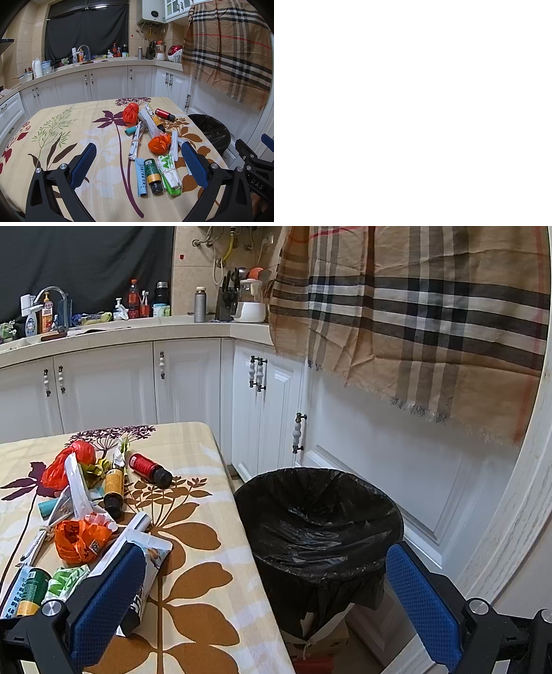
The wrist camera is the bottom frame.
> Am I right that the spot at (362, 271) is closer to the camera than the plaid cloth at pixel (422, 291), or not?
No
> Please tell me the depth of the black-lined bin at pixel (316, 533) as seen from the camera. I need it in cm. Number only.
52
> So is the orange bag at pixel (79, 538) further from the camera than 40 cm, would you say?
No
> what depth is the table at pixel (189, 631) at
I need it in cm. Number only.
17
> So how far away from us is the spot at (78, 404) in this picture (cm)? Number only.
100
> Which is nearer to the camera, would you say: the spot at (381, 660) or the spot at (204, 437)?
spot at (204, 437)
